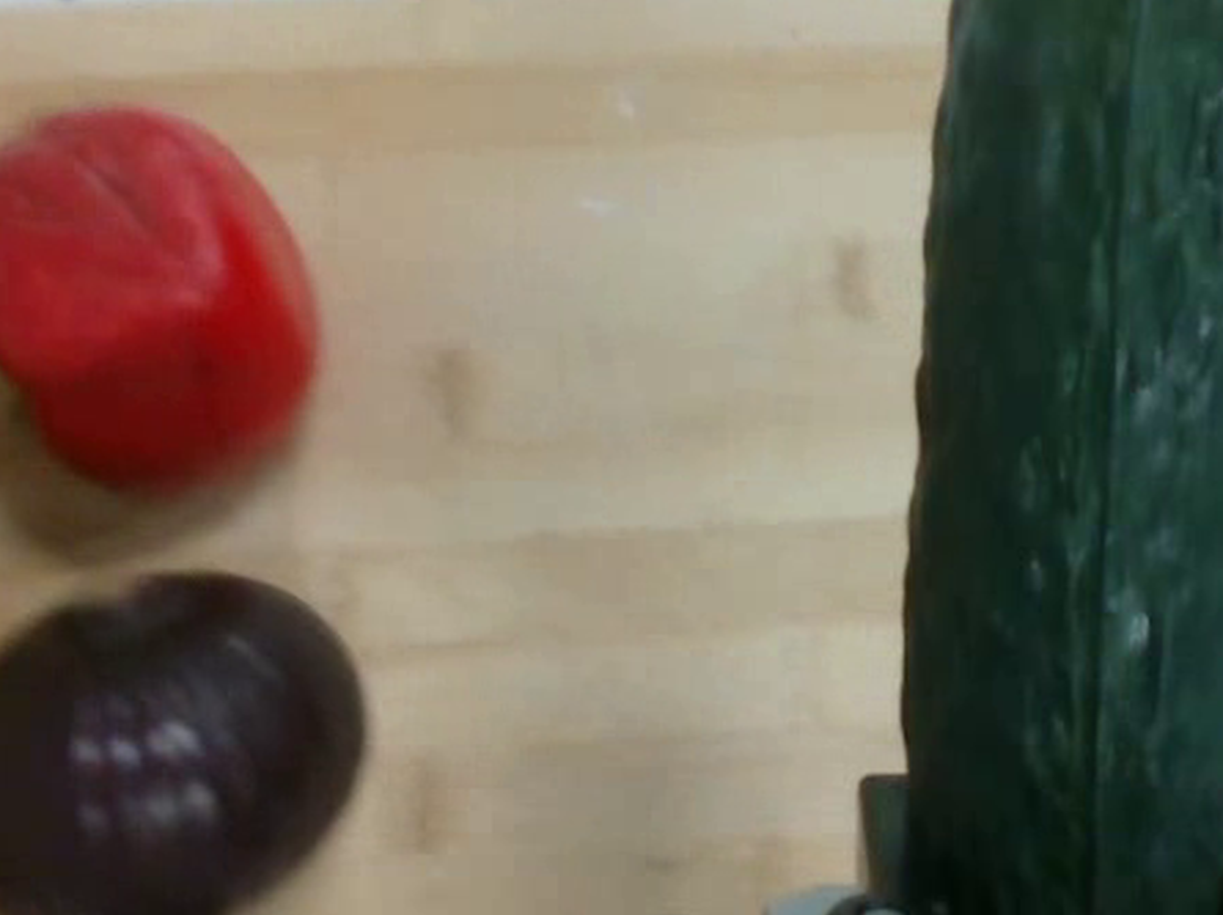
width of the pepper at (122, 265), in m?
0.063 metres
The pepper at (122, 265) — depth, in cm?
33.0 centimetres
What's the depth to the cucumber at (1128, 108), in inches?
5.1 inches
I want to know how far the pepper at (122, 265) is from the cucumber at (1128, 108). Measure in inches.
10.0 inches
